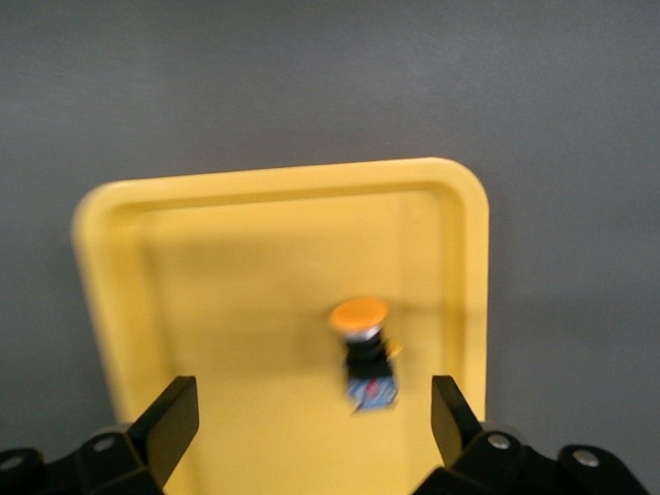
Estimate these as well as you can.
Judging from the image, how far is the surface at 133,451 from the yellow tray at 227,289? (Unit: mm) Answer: 196 millimeters.
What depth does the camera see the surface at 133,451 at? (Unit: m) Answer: 0.103 meters.
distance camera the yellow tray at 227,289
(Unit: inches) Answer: 11.6 inches.
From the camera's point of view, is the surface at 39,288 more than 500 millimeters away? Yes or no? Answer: No.
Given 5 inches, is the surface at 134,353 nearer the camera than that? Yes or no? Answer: No.
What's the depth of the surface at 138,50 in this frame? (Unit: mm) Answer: 259 millimeters.
